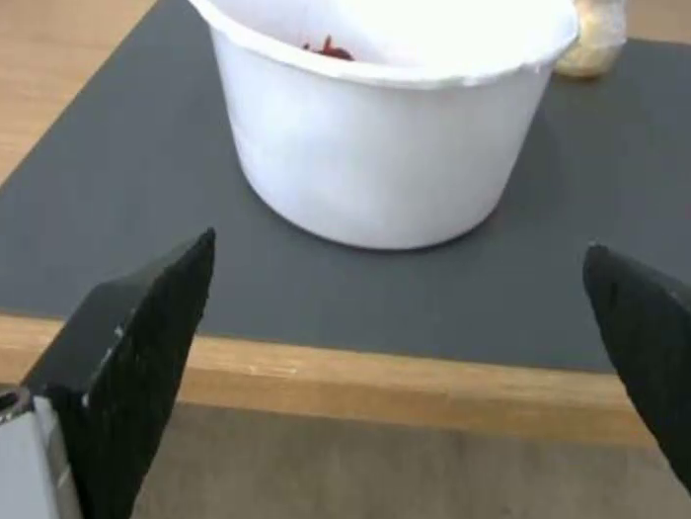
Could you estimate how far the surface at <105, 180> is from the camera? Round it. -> 30 centimeters from the camera.
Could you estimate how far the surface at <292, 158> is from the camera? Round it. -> 25 centimeters from the camera.
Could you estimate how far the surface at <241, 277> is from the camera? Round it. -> 26 centimeters from the camera.
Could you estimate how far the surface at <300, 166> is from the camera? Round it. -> 25 centimeters from the camera.
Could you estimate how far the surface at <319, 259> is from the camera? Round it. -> 27 centimeters from the camera.
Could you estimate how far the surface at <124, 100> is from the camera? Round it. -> 37 centimeters from the camera.
